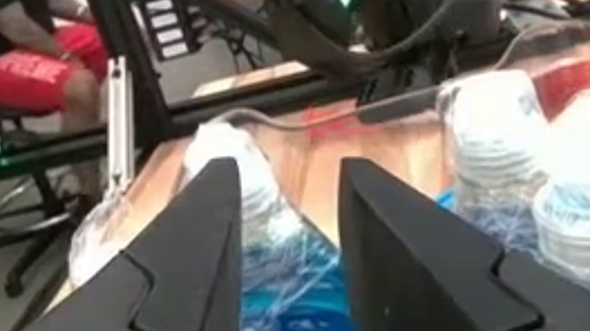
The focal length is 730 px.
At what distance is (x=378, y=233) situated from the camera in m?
0.089

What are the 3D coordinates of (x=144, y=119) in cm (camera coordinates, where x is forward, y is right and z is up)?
(81.3, -17.1, 5.2)

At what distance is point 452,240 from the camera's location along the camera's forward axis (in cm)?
8.2

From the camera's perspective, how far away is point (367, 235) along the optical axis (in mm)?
95

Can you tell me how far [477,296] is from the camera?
0.070 metres

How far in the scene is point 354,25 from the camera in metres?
0.509

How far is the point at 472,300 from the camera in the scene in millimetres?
70

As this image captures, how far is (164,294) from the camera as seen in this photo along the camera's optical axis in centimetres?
6.8

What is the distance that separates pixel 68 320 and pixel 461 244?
0.136 ft

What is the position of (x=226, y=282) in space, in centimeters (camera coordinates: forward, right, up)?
(7.8, -0.7, -1.2)

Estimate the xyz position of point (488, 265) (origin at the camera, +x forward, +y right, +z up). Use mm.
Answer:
(76, 19, -10)

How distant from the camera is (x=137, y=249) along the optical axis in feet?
0.254

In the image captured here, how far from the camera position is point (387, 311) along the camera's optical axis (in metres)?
0.090
